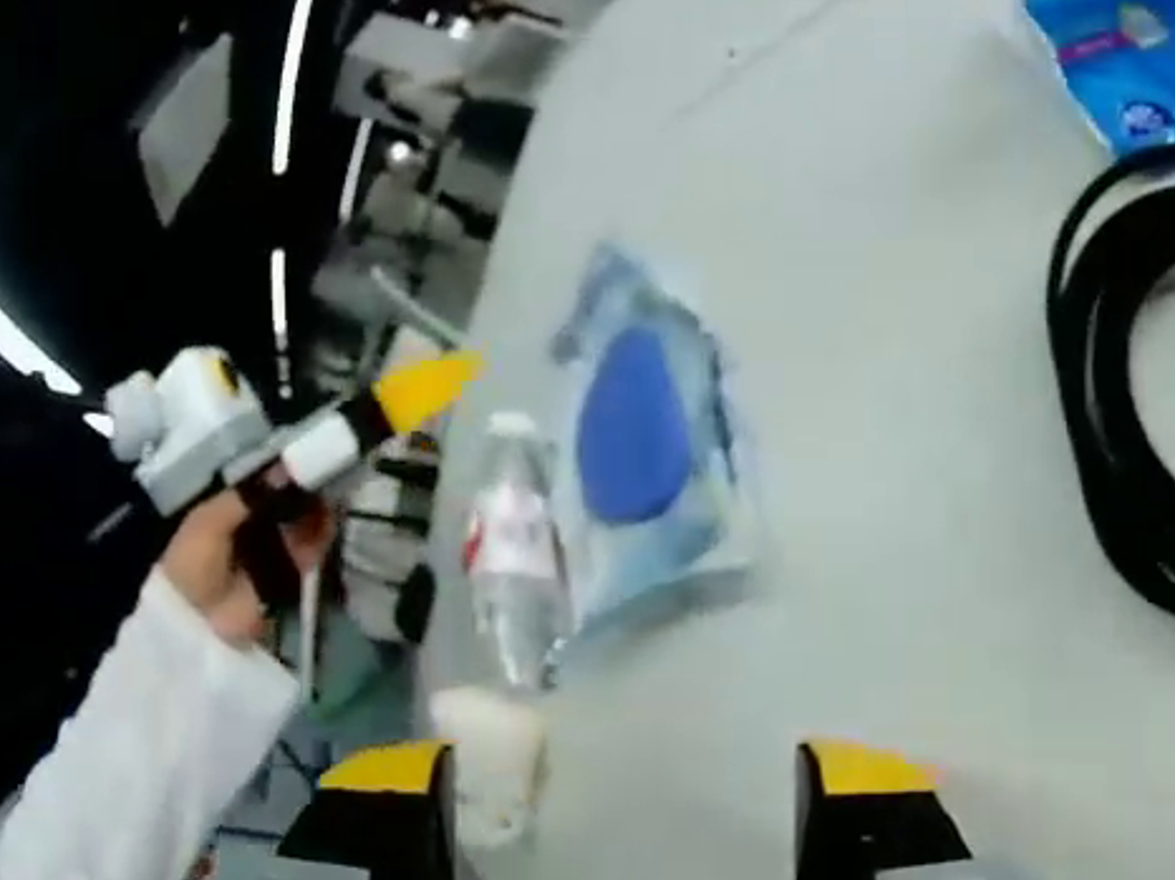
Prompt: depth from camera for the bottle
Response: 11.1 in

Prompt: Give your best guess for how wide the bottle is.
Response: 2.1 in

